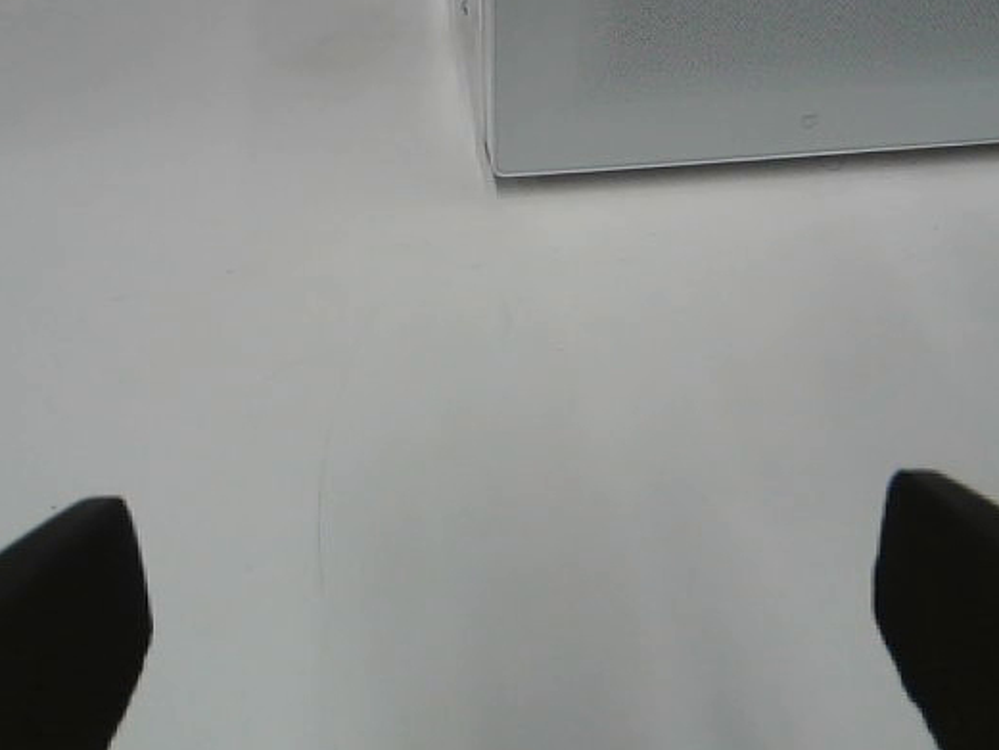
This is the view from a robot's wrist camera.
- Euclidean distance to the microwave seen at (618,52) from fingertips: 409 mm
